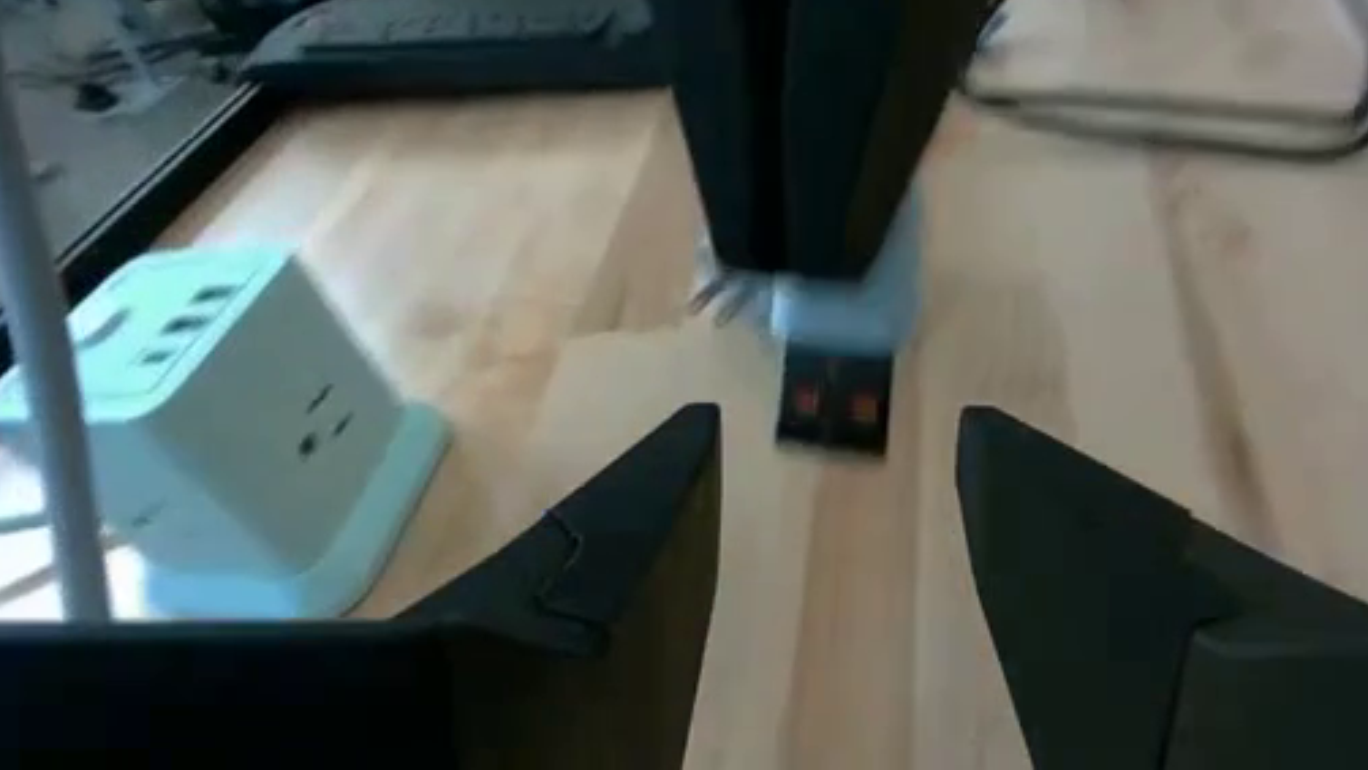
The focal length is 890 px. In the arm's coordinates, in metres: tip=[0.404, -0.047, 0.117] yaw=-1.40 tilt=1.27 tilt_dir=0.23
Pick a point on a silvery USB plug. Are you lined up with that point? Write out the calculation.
Silvery USB plug: at (836, 349)
Spot straight below the gripper: (846, 442)
Offset right in the picture: about 0.002 m
Offset up in the picture: about -0.002 m
Picture right, in the arm's axes = (cos(yaw), sin(yaw)) = (cos(-1.40), sin(-1.40)) = (0.170, -0.985)
Picture up, in the arm's axes = (-sin(yaw), cos(yaw)) = (0.985, 0.170)
Move = offset right * picture right + offset up * picture up = 0.002 * (0.170, -0.985) + (-0.002) * (0.985, 0.170) = (-0.002, -0.002) m
New position = tip + move = (0.404, -0.047) + (-0.002, -0.002) = (0.402, -0.049) m
Distance to move = sqrt((-0.002)^2 + (-0.002)^2) = 0.003 m
Lined up (within 0.02 m)? 0.003 < 0.02, so yes
